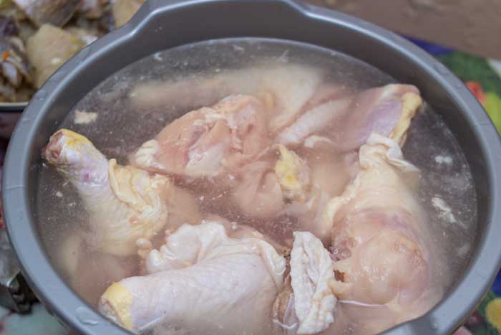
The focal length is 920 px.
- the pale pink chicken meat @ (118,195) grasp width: 6 cm
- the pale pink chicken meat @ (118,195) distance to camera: 59 cm
